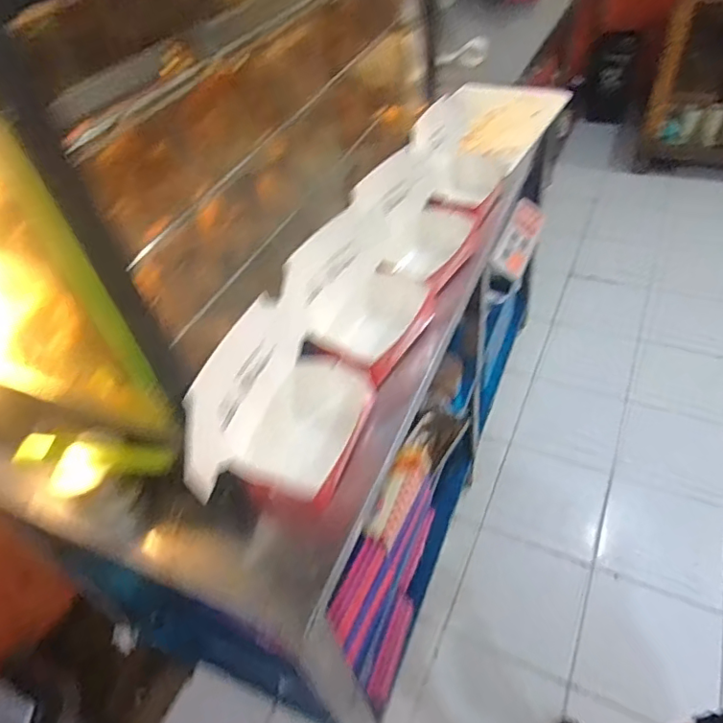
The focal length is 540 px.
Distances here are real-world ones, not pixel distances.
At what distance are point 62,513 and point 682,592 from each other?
150.4 centimetres

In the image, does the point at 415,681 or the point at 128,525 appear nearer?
the point at 128,525

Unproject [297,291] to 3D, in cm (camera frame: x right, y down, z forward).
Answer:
(-9.0, -10.0, 76.7)

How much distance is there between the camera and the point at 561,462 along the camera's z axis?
1669 mm

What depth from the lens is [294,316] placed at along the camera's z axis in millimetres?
763

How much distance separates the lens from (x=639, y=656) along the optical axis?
1.350m

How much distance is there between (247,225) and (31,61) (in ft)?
0.953

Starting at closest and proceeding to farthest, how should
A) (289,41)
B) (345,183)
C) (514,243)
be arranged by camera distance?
(289,41)
(345,183)
(514,243)

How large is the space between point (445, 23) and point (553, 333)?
4.257 ft

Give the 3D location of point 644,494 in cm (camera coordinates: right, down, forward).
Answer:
(84.5, 39.6, 161.3)

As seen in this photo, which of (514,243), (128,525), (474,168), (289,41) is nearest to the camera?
(289,41)

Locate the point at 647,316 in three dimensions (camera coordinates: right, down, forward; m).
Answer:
(1.034, -0.161, 1.955)

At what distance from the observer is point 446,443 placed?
1.158 metres

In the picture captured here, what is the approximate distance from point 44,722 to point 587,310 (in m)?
2.015

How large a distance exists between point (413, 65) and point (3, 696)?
4.713ft

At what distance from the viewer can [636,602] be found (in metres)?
1.439

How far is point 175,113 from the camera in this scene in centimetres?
63.4

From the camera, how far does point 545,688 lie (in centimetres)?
131.3

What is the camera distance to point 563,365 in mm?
1972

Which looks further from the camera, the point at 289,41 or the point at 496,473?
the point at 496,473

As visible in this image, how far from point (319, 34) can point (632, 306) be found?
5.206 ft

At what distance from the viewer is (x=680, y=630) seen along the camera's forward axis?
138.5 centimetres
